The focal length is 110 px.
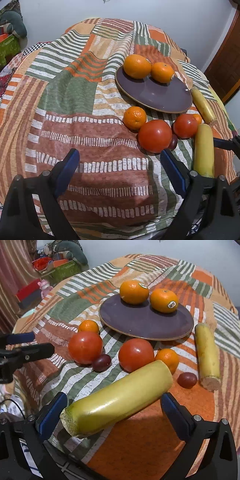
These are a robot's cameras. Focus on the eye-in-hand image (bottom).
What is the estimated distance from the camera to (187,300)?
0.821 ft

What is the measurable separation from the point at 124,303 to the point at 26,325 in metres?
0.311

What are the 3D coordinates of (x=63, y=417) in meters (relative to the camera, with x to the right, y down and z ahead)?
(-0.051, 0.052, 0.084)

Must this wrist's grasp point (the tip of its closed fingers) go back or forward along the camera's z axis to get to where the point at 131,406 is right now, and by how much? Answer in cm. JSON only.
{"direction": "back", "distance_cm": 3.5}

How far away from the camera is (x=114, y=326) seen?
176 millimetres

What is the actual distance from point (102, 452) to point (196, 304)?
373 millimetres

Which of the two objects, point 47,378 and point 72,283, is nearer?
point 47,378

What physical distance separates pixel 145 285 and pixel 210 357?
7.62 inches

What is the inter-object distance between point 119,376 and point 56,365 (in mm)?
95

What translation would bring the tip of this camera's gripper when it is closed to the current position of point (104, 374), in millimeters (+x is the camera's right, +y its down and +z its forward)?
(-15, -21, 18)

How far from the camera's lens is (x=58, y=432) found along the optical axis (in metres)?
0.096

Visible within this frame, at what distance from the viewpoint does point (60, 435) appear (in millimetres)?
94

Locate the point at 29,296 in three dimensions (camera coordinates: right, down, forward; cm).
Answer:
(-75.9, -55.9, 63.1)

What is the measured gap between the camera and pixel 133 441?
3.69 inches

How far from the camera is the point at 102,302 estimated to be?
0.241 meters

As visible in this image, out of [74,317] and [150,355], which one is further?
[74,317]

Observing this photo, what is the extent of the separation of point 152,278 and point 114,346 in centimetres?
31.8

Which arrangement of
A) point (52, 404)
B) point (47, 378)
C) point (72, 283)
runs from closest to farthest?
point (52, 404) → point (47, 378) → point (72, 283)

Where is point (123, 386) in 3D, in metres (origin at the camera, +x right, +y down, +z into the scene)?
(0.003, 0.023, 0.099)

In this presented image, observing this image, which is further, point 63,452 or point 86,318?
point 86,318

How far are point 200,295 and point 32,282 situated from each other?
1164mm

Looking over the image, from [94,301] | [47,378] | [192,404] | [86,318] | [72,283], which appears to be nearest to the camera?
[192,404]

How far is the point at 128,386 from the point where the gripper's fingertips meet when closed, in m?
0.037

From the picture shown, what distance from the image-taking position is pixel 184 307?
0.213 metres

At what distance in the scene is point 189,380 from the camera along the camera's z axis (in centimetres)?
12.4

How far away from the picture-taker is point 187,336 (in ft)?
0.579

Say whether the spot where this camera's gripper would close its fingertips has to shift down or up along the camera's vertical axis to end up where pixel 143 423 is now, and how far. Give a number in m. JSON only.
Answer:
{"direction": "down", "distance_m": 0.024}
